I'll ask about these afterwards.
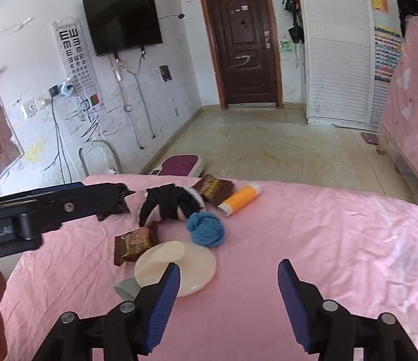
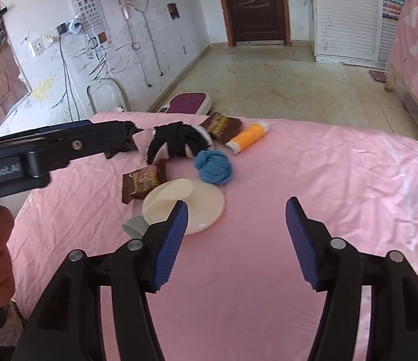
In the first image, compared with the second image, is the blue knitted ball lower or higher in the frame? Lower.
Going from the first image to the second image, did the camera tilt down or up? Down.
